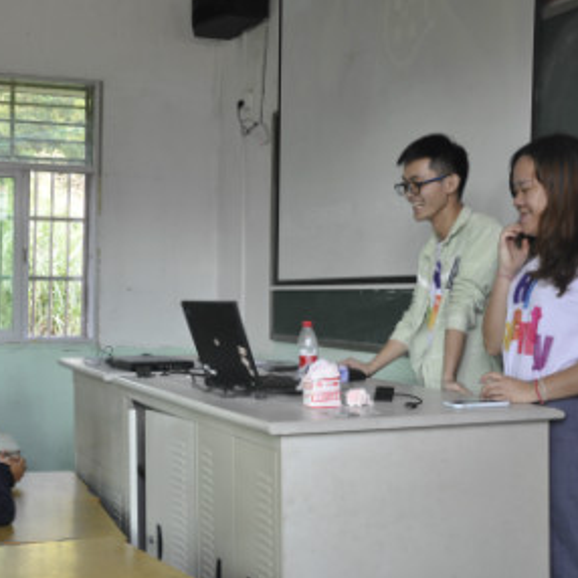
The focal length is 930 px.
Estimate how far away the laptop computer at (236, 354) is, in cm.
243.6
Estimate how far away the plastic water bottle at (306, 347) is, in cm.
272.9
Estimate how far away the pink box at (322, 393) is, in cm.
211.3
